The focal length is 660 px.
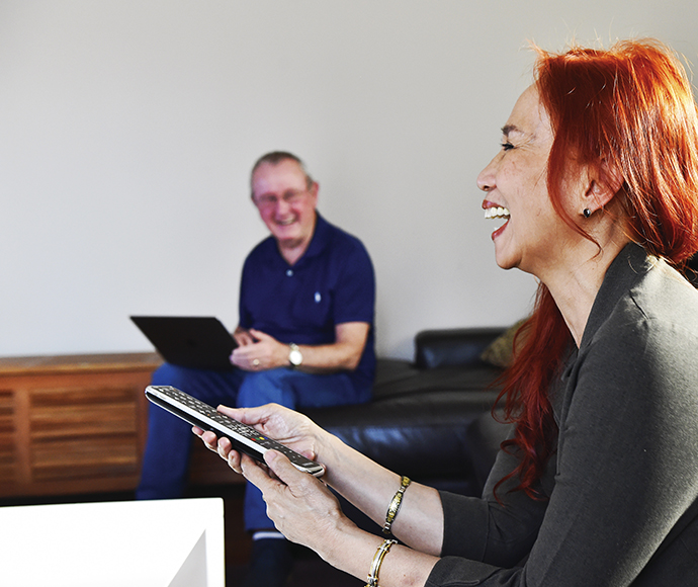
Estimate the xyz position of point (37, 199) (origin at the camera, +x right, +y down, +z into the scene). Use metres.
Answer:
(-1.43, -0.43, 3.04)

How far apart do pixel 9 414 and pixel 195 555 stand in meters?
1.95

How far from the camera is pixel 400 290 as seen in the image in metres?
3.33

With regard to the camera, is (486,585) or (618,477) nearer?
(618,477)

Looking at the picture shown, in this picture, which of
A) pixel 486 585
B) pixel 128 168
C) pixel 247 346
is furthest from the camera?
pixel 128 168

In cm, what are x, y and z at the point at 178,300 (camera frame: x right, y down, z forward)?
(-82, 3, 316)

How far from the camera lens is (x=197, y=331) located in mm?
2215

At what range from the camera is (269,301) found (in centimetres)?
257

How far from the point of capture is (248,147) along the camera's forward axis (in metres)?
3.13

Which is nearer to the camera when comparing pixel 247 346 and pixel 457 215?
pixel 247 346

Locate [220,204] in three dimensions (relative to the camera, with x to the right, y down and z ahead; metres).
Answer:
(-0.61, -0.42, 3.14)

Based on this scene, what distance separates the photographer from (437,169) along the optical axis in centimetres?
327

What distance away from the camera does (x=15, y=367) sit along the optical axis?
262 centimetres

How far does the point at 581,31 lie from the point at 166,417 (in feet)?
8.99

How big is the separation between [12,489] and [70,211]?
1.24 meters

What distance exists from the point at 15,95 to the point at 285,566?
2.40 meters

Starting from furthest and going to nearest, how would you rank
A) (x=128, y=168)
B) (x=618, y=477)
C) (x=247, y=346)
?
(x=128, y=168) → (x=247, y=346) → (x=618, y=477)

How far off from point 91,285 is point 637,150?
2783 millimetres

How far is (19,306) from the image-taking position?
307 cm

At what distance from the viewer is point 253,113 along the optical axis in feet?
10.3

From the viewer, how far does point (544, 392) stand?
1.07m

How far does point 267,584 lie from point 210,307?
160cm

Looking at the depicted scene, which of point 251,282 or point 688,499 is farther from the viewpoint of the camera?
point 251,282
